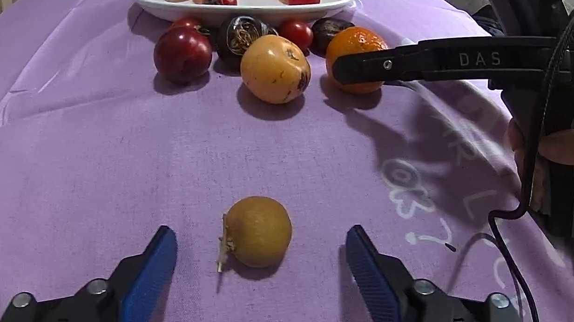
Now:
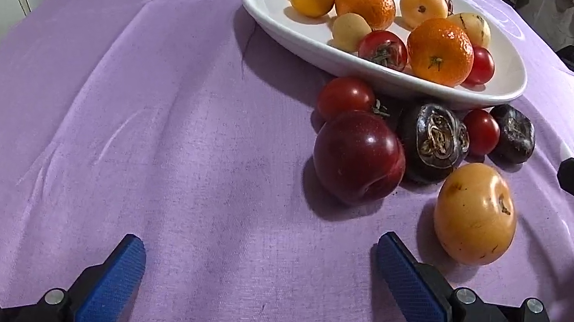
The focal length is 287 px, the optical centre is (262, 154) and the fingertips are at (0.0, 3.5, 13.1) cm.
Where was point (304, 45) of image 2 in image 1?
[164, 8]
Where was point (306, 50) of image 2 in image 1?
[165, 11]
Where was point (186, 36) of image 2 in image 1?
[99, 24]
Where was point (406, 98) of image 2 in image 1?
[225, 20]
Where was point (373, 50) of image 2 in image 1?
[206, 0]
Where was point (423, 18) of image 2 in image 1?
out of view
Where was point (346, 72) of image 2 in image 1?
[186, 16]
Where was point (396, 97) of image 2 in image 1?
[220, 24]
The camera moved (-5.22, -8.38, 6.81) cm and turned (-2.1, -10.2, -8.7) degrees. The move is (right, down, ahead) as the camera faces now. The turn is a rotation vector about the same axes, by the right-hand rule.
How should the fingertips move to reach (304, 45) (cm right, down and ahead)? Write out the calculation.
Same point in image 1: (164, 8)
Lens distortion: too large to triangulate
Estimated depth ≈ 14.6 cm
Right of the camera ≈ 2.3 cm
Down from the camera ≈ -5.9 cm
Offset = (right, down, depth) - fingertips = (2.3, -5.9, 14.6) - (0.0, 3.5, 13.1) = (2.3, -9.4, 1.5) cm
Between the fingers? no
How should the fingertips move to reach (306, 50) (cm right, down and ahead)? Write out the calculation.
Same point in image 1: (165, 11)
Lens distortion: too large to triangulate
Estimated depth ≈ 14.9 cm
Right of the camera ≈ 2.4 cm
Down from the camera ≈ -5.7 cm
Offset = (right, down, depth) - fingertips = (2.4, -5.7, 14.9) - (0.0, 3.5, 13.1) = (2.4, -9.2, 1.8) cm
Between the fingers? no
